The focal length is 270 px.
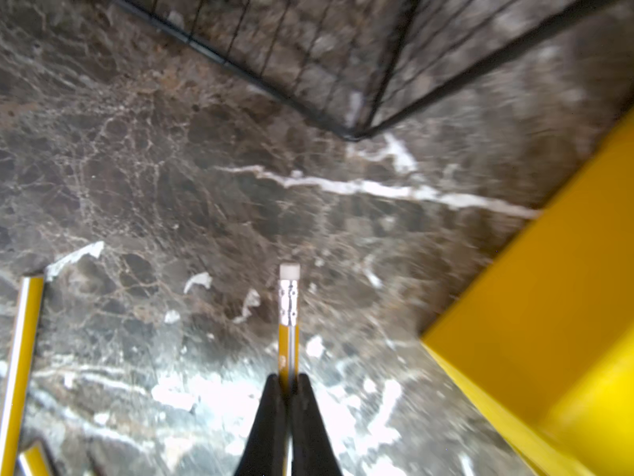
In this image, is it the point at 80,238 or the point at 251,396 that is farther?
the point at 251,396

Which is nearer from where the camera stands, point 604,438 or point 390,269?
point 604,438

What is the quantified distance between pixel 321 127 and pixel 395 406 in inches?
5.25

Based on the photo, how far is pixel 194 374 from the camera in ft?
0.379

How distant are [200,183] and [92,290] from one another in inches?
2.45

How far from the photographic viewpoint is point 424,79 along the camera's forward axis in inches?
5.22

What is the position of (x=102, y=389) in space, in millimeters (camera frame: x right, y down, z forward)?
(-94, 62, 106)

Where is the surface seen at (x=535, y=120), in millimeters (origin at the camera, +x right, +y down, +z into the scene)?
(109, -56, 148)

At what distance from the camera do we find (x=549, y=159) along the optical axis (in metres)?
0.151

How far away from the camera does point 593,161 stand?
0.152 meters

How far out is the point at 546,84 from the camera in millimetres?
148

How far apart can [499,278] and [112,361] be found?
0.177 m

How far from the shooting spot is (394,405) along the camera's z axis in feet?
0.459

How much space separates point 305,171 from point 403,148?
0.160 feet

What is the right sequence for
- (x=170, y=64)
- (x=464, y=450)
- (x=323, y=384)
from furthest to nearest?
(x=464, y=450), (x=323, y=384), (x=170, y=64)

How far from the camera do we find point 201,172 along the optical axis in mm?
111

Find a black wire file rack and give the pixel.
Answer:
[349,81]

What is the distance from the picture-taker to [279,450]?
6.2cm

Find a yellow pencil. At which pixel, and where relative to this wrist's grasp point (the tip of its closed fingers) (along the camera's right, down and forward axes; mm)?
(289, 330), offset (1, -23, -9)
